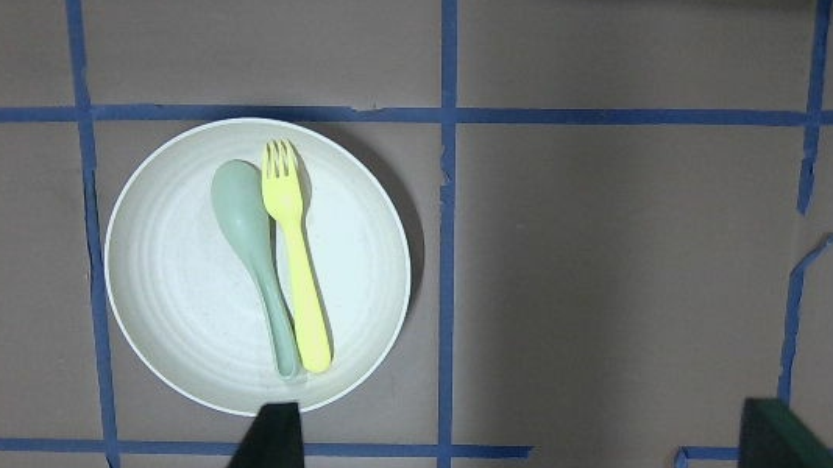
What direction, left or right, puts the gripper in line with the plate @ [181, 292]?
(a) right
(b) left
b
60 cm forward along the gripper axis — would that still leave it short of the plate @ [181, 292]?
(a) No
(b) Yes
a
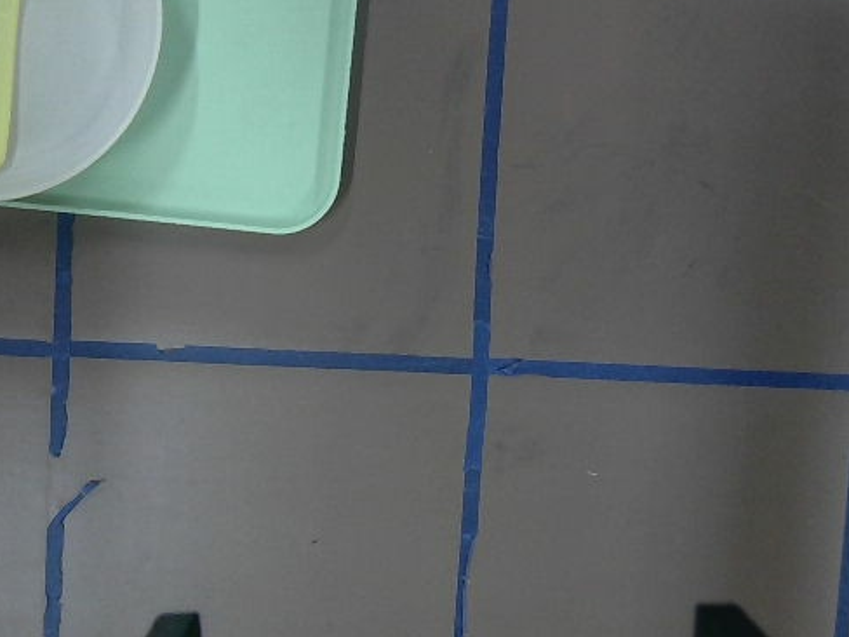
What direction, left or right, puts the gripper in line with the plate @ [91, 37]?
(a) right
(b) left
b
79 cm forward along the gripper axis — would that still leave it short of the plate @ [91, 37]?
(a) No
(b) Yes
a
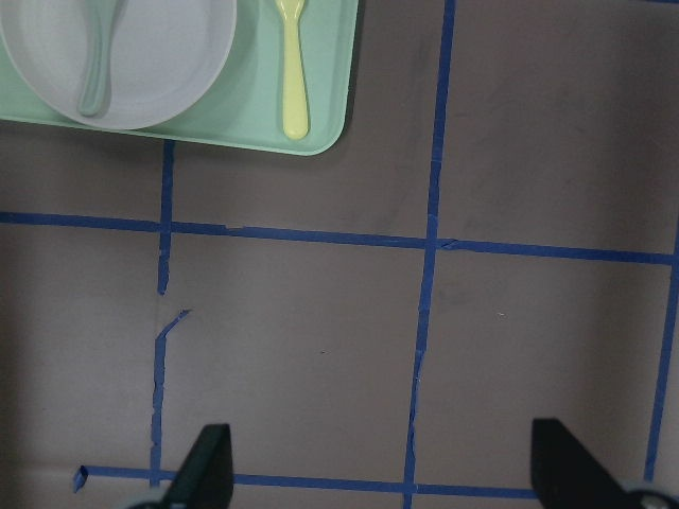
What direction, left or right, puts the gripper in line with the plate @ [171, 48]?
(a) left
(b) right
a
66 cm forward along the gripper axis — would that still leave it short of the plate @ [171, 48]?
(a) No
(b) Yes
a
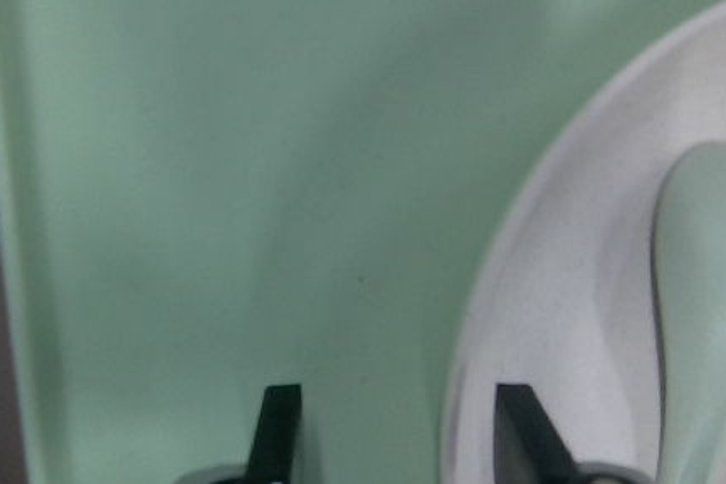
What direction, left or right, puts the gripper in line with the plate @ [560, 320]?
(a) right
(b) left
a
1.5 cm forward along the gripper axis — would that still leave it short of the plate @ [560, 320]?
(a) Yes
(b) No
a
